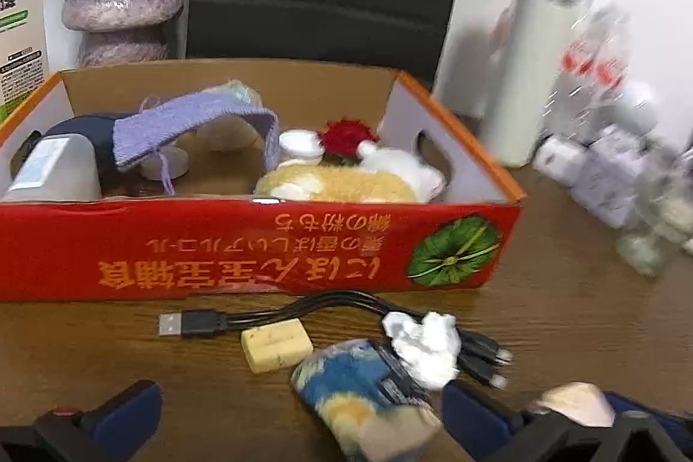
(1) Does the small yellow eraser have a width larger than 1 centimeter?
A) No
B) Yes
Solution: B) Yes
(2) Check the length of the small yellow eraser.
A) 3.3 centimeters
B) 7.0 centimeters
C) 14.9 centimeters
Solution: A) 3.3 centimeters
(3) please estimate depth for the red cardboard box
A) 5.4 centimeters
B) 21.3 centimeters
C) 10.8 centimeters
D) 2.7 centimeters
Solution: B) 21.3 centimeters
